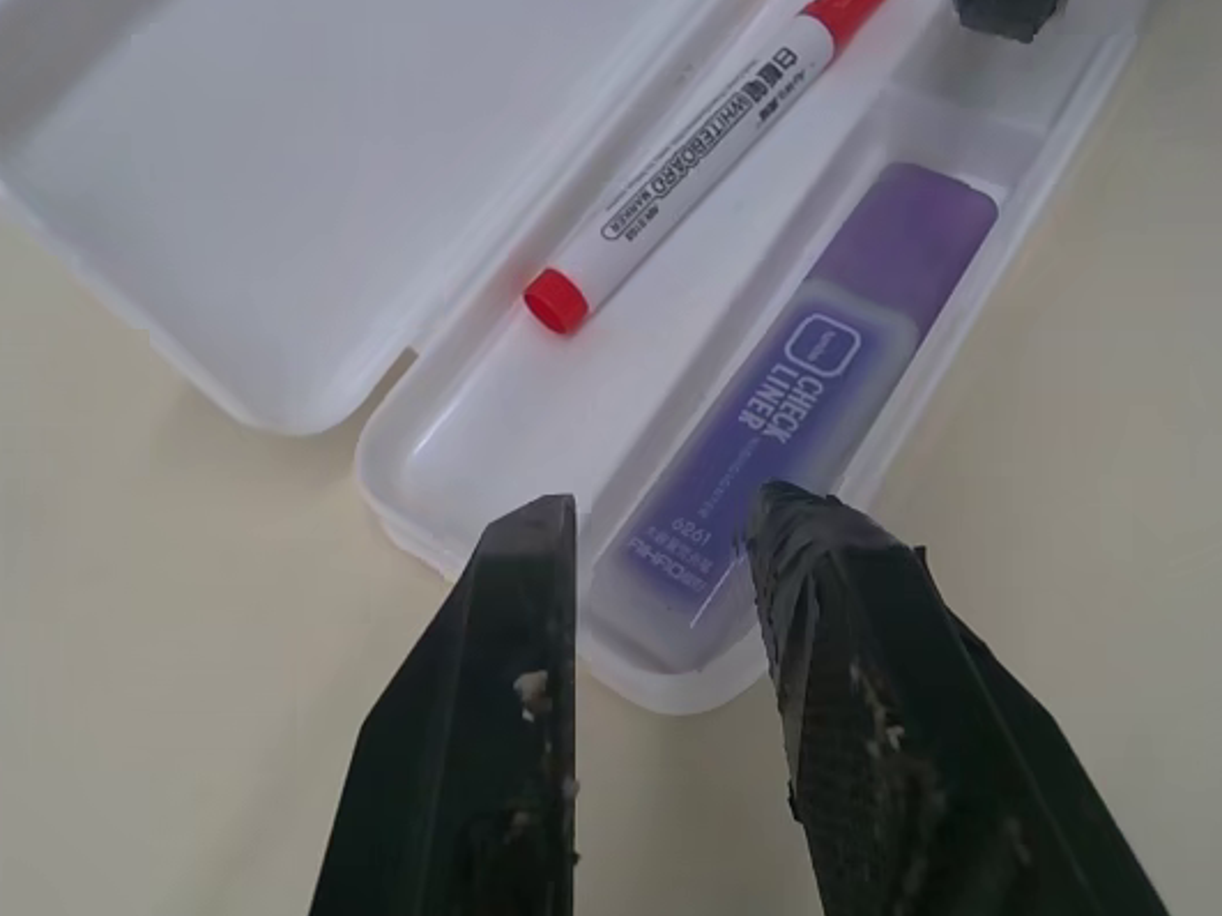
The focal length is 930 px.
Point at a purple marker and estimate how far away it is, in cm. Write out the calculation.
Location: (804, 403)
Edges: (634, 653), (938, 175)
Size in the image = sqrt((938 - 634)^2 + (653 - 175)^2) = 566 px
Actual size ≈ 11.5 cm
Depth = focal length * actual size / size in the image = 930 * 11.5 / 566 = 18.9 cm
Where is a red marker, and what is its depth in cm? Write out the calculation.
Location: (666, 187)
Edges: (697, 118), (738, 158)
Size in the image = sqrt((738 - 697)^2 + (158 - 118)^2) = 57 px
Actual size ≈ 1.3 cm
Depth = focal length * actual size / size in the image = 930 * 1.3 / 57 = 21.2 cm
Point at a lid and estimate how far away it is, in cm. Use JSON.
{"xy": [286, 111], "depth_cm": 17.0}
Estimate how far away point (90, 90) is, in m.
0.147
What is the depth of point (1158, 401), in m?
0.177
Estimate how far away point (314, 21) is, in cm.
16.8
